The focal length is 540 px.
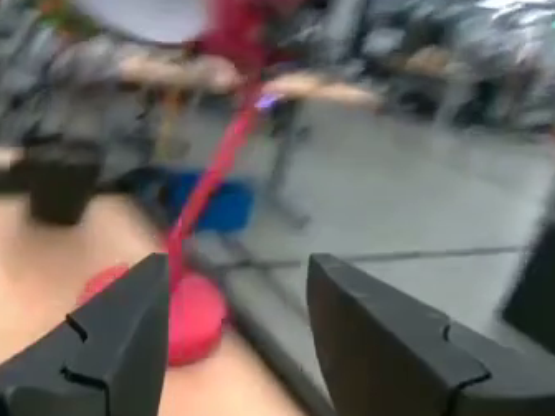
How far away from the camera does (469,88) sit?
5455 millimetres

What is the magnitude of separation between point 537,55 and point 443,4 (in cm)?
94.0

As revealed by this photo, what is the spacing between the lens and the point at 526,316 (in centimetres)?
248.2

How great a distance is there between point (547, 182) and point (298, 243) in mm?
3366

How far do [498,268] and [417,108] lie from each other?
108.19 inches

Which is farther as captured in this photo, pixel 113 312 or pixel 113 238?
pixel 113 238

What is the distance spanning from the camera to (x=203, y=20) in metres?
0.307

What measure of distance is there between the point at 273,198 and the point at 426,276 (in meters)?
0.965

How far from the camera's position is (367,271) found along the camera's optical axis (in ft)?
8.669

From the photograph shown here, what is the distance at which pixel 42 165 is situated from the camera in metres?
0.600

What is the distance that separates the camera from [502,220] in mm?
3893

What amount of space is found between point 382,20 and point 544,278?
346.1cm

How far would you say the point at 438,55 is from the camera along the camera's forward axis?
17.519ft

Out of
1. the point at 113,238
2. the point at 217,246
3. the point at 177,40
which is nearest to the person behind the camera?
the point at 177,40

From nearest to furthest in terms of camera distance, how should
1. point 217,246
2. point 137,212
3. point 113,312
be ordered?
1. point 113,312
2. point 137,212
3. point 217,246

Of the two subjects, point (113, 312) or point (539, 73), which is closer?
point (113, 312)

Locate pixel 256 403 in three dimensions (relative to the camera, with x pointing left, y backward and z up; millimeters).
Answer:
(20, -467, -167)

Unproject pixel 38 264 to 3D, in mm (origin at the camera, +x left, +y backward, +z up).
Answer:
(268, -567, -65)

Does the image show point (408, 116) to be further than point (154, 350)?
Yes

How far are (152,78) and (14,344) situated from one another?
1923 millimetres

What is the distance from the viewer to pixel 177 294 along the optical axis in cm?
54.1

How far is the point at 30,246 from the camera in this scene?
59.8 centimetres

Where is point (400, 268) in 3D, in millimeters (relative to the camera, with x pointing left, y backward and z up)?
(-579, -2763, -291)
